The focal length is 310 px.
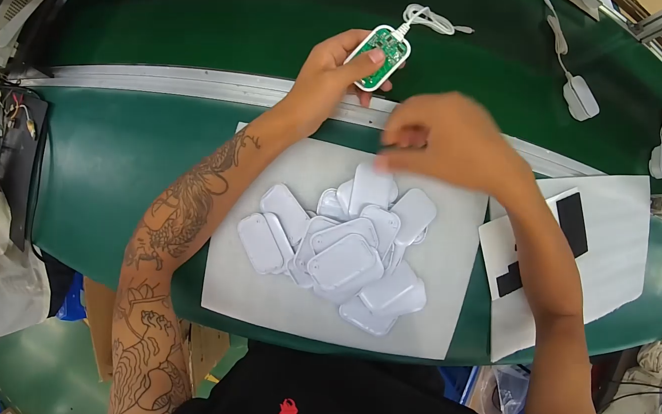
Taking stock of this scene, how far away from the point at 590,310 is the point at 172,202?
2.128ft

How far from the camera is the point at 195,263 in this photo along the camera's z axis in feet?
1.21

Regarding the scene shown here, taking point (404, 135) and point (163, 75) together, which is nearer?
point (404, 135)

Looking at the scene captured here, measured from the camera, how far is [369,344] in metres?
0.37

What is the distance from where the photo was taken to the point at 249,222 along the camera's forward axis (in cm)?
36.1

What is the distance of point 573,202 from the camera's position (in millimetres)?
363

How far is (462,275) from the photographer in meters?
0.37

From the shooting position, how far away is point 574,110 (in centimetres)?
36.8

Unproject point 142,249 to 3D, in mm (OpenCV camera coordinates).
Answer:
(-213, 48, 295)

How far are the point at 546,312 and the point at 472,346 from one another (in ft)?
0.40

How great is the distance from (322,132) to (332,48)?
115mm

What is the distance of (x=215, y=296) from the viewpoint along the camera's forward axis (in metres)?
0.37

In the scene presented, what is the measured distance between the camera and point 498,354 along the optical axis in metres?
0.37

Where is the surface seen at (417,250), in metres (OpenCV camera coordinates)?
(0.106, 0.055, 0.366)

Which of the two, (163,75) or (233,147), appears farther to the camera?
(163,75)

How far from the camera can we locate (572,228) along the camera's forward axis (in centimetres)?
36.4

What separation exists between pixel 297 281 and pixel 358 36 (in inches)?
11.27

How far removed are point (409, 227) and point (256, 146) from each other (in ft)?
0.65

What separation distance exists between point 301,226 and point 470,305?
24.6 cm

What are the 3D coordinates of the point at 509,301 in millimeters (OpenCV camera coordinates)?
(252, 138, 371)
